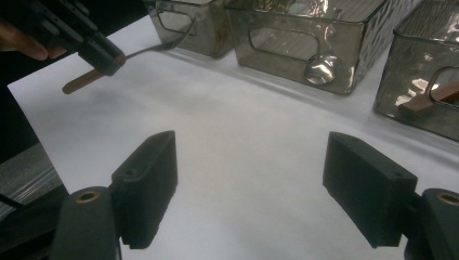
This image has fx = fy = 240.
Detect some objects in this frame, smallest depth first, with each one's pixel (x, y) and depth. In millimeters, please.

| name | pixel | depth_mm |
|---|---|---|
| transparent gray plastic bin | [419, 86] | 174 |
| brown wooden handle utensil | [420, 104] | 182 |
| transparent gray plastic bin | [329, 46] | 209 |
| metal spoon | [322, 68] | 231 |
| transparent gray plastic bin | [210, 34] | 312 |

